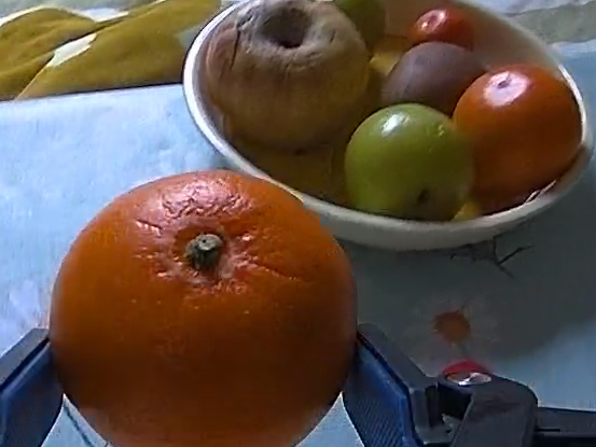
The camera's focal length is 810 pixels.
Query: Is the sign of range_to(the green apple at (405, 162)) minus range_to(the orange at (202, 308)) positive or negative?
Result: positive
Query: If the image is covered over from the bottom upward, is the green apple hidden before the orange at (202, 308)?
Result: no
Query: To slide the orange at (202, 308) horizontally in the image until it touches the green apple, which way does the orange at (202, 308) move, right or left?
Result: right
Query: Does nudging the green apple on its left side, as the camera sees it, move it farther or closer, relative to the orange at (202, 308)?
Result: farther
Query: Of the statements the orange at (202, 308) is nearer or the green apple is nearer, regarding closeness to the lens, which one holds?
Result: the orange is nearer
